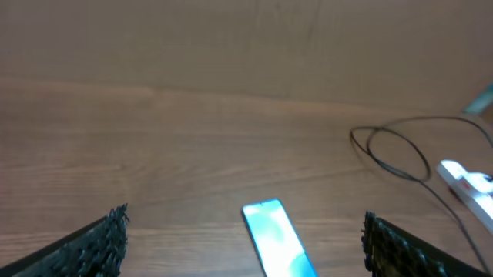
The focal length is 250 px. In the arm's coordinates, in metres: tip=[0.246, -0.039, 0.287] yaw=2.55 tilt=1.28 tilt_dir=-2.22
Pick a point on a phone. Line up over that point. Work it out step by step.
Phone: pixel (283, 256)
Where the gripper would land: below the picture
Offset right in the picture ≈ 0.122 m
Offset up in the picture ≈ 0.111 m
Picture right, in the arm's axes = (cos(yaw), sin(yaw)) = (cos(2.55), sin(2.55)) = (-0.830, 0.558)
Picture up, in the arm's axes = (-sin(yaw), cos(yaw)) = (-0.558, -0.830)
Move = offset right × picture right + offset up × picture up = 0.122 × (-0.830, 0.558) + 0.111 × (-0.558, -0.830) = (-0.163, -0.024) m
Goal = tip + move = (0.246, -0.039) + (-0.163, -0.024) = (0.083, -0.063) m
Distance to move = √((-0.163)² + (-0.024)²) = 0.165 m
Lined up before moving (within 0.02 m)? 0.165 ≥ 0.02, so no
